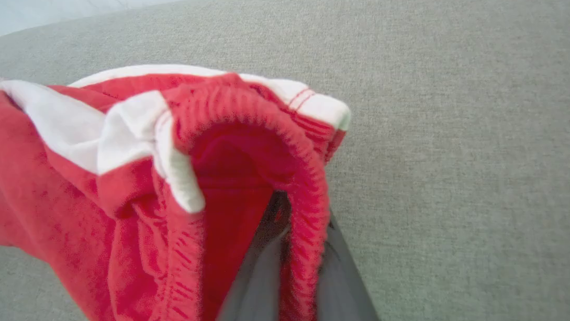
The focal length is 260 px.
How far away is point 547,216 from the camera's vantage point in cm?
11.7

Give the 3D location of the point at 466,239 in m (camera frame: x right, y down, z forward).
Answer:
(0.088, 0.039, 0.121)

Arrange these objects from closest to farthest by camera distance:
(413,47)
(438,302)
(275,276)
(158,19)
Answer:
(275,276), (438,302), (413,47), (158,19)

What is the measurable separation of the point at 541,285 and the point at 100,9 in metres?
0.709

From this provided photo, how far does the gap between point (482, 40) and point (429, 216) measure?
0.145 m

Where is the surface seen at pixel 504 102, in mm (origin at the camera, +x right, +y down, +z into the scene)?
(135, -35, 149)

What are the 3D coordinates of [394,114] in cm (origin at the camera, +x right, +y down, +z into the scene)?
(6.9, -2.9, 16.0)

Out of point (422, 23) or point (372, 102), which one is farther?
point (422, 23)

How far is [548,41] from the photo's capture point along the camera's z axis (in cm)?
16.6

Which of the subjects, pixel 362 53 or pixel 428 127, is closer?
pixel 428 127

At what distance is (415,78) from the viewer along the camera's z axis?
17.1cm

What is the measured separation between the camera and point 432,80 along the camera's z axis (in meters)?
0.167

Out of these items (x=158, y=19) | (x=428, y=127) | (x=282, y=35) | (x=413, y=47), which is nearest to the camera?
(x=428, y=127)

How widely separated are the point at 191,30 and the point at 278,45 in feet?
0.345

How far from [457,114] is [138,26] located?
335 millimetres

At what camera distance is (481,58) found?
0.553 ft

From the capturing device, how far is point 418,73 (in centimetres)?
17.2

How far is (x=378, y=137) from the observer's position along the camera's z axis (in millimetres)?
155

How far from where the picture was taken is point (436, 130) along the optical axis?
0.150 meters

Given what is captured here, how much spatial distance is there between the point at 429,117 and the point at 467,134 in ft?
0.076

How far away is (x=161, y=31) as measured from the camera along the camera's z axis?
27.6 centimetres

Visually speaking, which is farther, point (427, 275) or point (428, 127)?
point (428, 127)

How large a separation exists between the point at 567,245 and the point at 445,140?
0.074m
